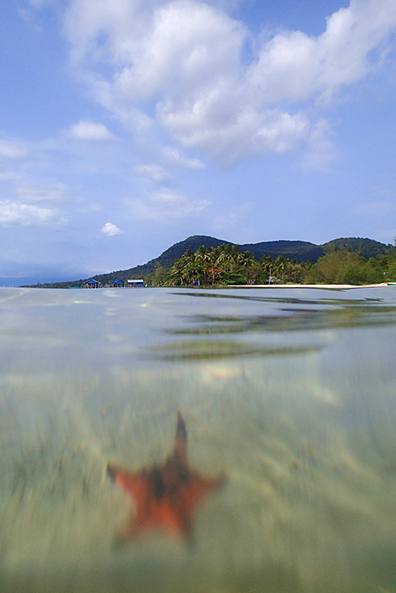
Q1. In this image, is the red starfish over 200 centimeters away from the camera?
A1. Nope

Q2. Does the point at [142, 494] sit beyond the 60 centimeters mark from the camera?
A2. Yep

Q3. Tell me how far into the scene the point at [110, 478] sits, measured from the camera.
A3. ~75.7 centimeters

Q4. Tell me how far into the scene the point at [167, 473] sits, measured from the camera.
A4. ~76.0 centimeters

